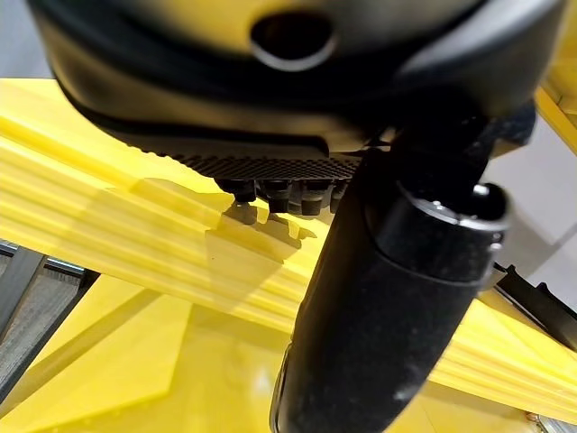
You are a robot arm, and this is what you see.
Let me know the depth of pixel 71,356.
Options: 17.7 cm | 32.8 cm | 60.8 cm | 112.7 cm
32.8 cm
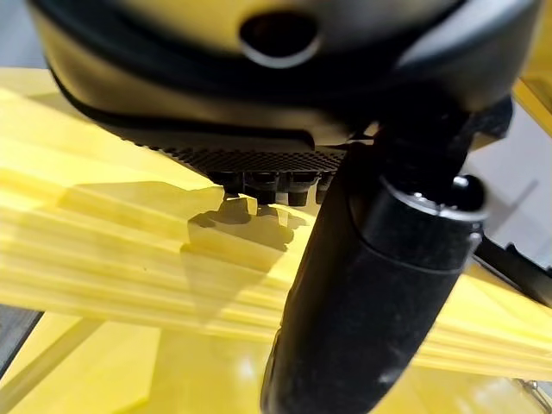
Let me know the depth of pixel 163,303.
Options: 18.6 cm | 29.3 cm | 11.8 cm | 7.4 cm
11.8 cm
